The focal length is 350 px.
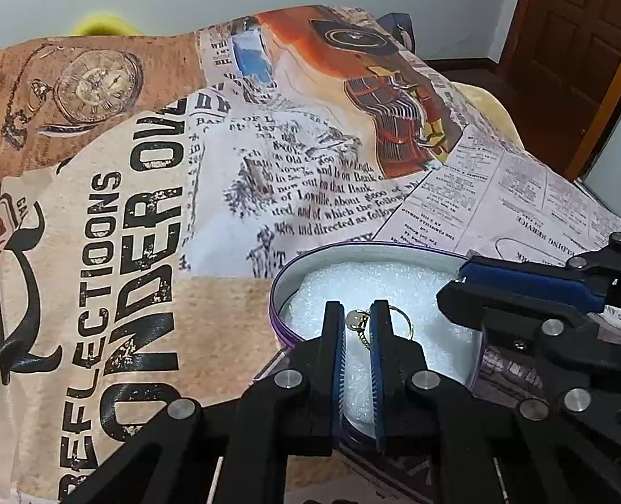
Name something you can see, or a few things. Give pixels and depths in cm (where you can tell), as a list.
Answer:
- white foam [387,277]: 16.9 cm
- gold ring [396,316]
- bedspread [132,210]: 20.4 cm

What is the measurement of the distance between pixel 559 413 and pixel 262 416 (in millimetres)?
68

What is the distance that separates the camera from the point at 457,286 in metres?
0.117

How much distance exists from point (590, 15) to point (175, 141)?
6.265 ft

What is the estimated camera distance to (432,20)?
54.71 inches

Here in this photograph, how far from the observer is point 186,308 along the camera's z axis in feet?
0.520

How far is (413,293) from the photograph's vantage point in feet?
0.535

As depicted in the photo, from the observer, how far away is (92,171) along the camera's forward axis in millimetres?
213

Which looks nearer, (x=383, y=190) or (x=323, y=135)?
(x=383, y=190)

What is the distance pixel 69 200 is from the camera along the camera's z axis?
0.643ft

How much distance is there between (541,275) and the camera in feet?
0.338

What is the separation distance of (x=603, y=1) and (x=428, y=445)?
195.1 centimetres

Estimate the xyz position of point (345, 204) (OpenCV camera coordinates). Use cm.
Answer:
(2.4, -3.2, 23.5)

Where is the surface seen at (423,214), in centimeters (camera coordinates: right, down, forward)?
(7.4, -2.4, 22.0)

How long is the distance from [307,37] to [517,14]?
175.5 centimetres

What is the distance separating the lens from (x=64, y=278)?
17.1cm

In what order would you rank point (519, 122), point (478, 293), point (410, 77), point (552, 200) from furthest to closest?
point (519, 122) → point (410, 77) → point (552, 200) → point (478, 293)
